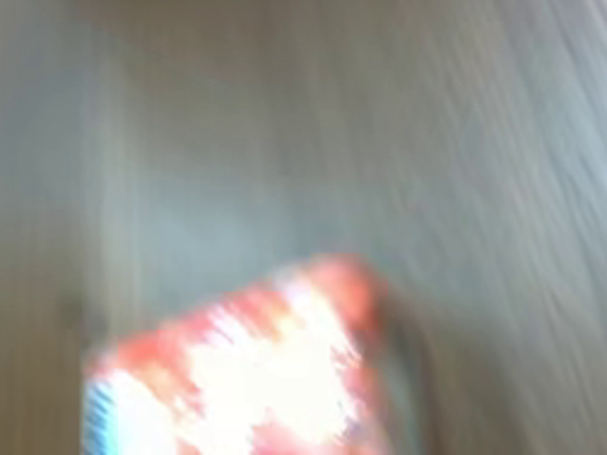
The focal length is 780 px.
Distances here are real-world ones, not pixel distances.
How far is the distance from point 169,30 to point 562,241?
0.460ft

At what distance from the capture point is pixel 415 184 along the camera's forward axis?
17.9 centimetres

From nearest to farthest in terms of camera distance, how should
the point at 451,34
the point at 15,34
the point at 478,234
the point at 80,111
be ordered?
the point at 478,234 < the point at 451,34 < the point at 80,111 < the point at 15,34

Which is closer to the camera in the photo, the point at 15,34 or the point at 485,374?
the point at 485,374

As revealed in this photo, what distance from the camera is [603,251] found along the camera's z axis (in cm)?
15.3

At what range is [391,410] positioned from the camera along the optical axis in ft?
0.496

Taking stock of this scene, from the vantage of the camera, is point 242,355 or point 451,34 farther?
point 451,34

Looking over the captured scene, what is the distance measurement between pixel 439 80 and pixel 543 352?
2.67 inches

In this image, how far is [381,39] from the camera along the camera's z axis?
198mm

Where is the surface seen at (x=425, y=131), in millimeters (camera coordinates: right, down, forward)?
(27, -21, 182)

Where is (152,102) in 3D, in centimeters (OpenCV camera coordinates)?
(-4.6, -3.7, 23.6)

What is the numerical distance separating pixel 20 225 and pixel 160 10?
0.082 meters

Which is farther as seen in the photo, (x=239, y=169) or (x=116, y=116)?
(x=116, y=116)

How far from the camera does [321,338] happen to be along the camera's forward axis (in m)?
0.145

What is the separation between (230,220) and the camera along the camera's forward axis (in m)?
0.204

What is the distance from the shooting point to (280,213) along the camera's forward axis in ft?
0.644

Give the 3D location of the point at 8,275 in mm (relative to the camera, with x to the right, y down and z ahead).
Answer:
(-96, 15, 246)

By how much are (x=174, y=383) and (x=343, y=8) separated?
0.108 meters

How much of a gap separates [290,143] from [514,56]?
57 millimetres

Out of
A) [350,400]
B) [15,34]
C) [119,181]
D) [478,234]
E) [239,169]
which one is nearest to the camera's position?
[350,400]

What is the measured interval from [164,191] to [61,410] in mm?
69

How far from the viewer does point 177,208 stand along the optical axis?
0.216 meters

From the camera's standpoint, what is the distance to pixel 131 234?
0.727ft
